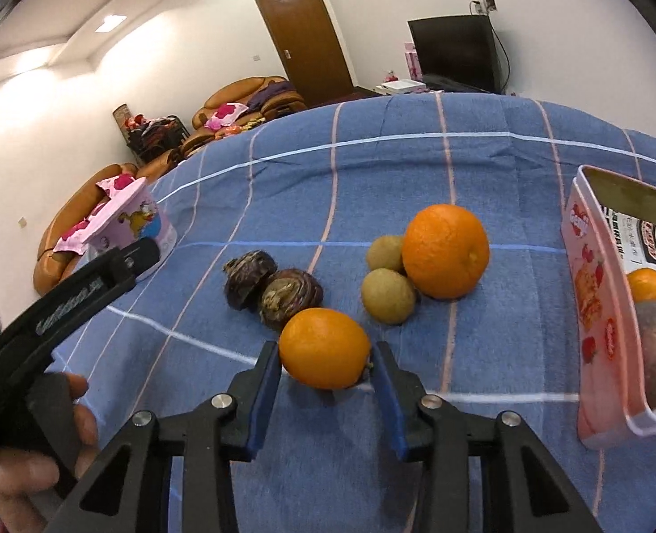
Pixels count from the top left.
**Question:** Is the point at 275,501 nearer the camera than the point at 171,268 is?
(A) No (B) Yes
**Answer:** (B) Yes

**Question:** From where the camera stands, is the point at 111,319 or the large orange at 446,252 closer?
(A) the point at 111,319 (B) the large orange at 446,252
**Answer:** (B) the large orange at 446,252

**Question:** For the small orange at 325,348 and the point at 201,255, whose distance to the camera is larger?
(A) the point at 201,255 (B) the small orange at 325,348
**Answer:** (A) the point at 201,255

